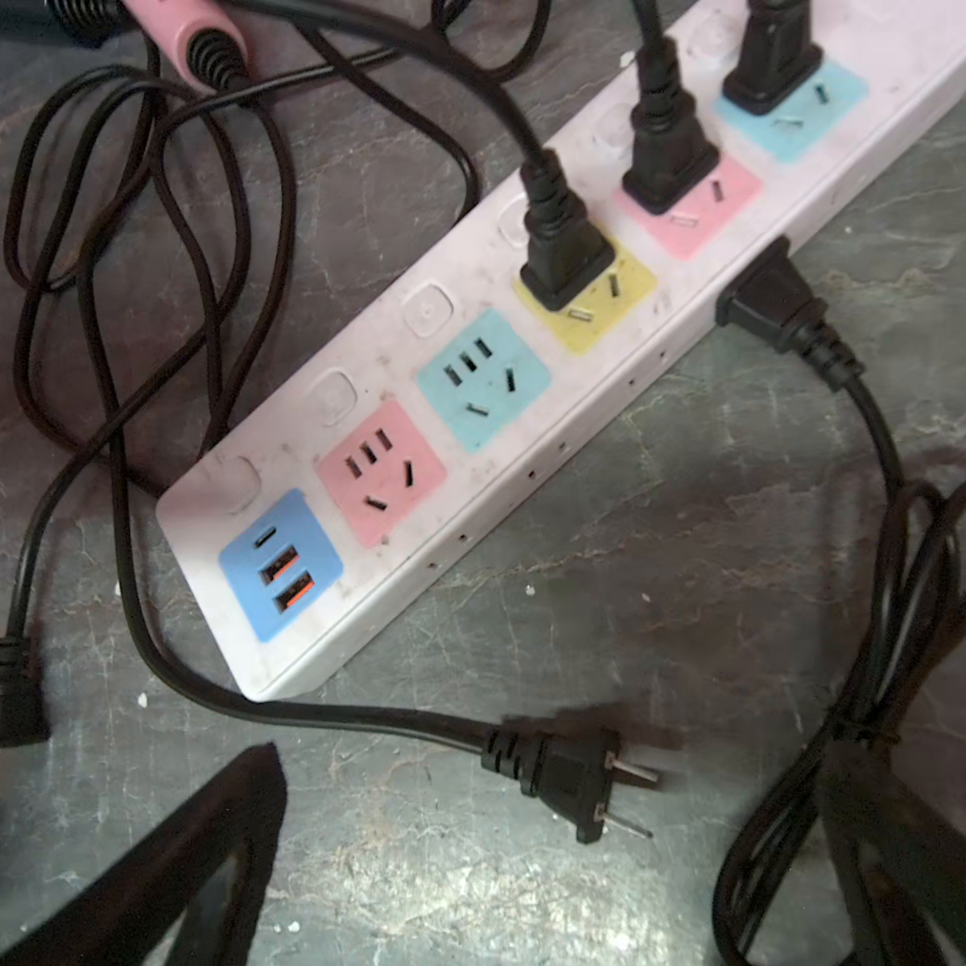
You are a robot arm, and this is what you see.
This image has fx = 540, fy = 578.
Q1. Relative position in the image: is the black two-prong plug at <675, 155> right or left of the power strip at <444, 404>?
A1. right

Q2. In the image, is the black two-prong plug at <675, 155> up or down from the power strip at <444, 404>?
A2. up

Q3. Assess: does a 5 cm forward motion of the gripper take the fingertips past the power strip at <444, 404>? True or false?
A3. false

